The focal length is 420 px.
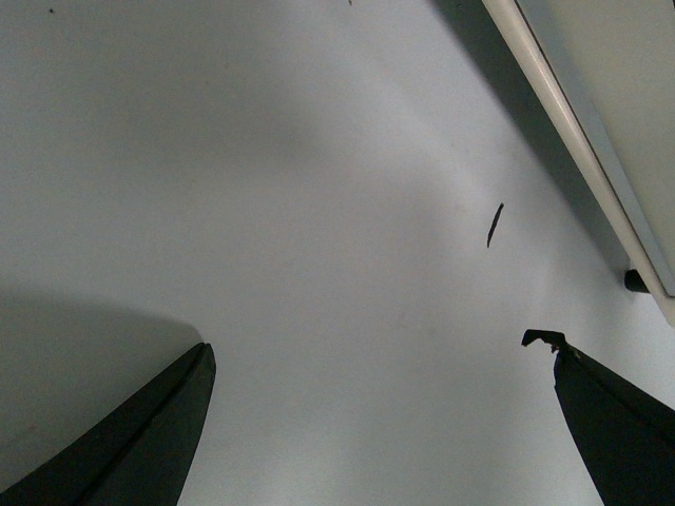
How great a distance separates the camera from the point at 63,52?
0.08 meters

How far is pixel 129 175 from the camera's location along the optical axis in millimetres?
88

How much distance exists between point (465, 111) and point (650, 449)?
0.13m

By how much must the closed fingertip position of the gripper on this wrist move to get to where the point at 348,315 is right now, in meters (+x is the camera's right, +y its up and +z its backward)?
(-0.005, 0.004, -0.027)

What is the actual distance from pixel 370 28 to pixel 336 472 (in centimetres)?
13.6

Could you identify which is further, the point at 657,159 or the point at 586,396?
the point at 657,159

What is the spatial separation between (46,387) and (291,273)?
0.195 ft

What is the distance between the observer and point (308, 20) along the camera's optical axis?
0.12 metres

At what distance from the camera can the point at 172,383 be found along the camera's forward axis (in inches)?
3.21

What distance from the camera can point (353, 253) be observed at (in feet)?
0.42

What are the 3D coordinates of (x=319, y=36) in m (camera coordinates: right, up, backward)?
(-0.005, 0.062, -0.117)

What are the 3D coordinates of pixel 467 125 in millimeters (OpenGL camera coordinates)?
(51, 52, -163)

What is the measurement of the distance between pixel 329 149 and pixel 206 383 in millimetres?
71

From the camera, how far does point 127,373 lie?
3.54 inches

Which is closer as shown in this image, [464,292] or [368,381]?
[368,381]

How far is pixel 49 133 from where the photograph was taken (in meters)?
0.08

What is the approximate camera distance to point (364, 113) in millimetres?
129

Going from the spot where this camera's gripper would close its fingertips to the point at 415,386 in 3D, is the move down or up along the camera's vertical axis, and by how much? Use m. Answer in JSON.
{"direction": "down", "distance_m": 0.024}

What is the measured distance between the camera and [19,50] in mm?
76

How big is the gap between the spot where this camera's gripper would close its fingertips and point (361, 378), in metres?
0.04

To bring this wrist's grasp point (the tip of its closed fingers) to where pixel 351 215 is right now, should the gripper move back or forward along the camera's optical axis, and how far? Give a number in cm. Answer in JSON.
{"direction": "forward", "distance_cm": 2.6}

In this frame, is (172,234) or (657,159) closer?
(172,234)

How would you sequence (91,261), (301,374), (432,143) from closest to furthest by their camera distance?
(91,261) → (301,374) → (432,143)

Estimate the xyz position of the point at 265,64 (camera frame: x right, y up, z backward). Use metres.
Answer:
(-0.018, 0.050, -0.107)

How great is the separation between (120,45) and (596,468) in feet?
0.43

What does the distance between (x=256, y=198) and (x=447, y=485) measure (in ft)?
0.45

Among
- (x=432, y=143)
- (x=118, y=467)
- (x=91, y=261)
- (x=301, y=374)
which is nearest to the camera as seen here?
(x=118, y=467)
